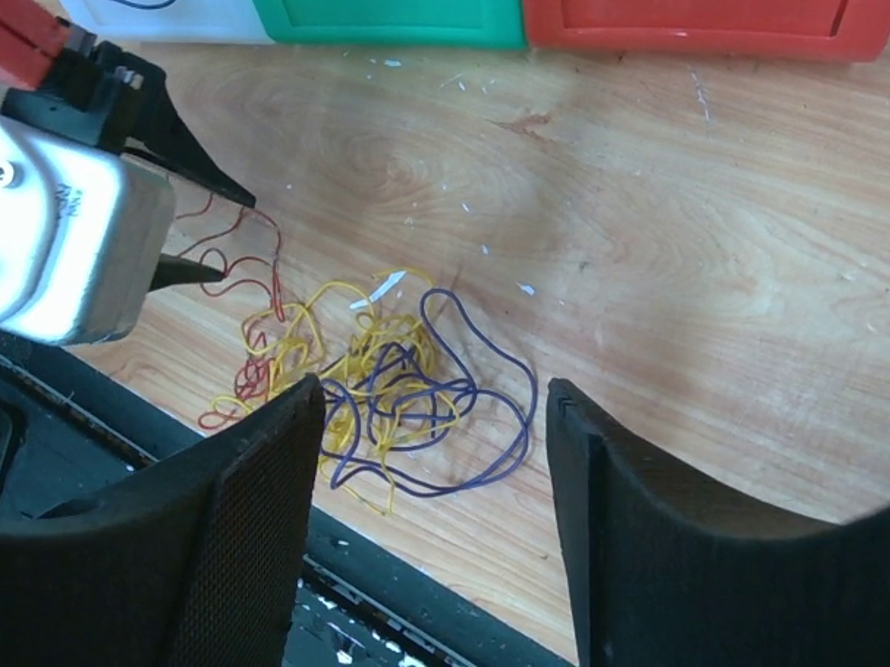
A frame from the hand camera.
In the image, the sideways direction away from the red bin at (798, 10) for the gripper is left.
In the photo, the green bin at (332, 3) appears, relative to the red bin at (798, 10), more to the left.
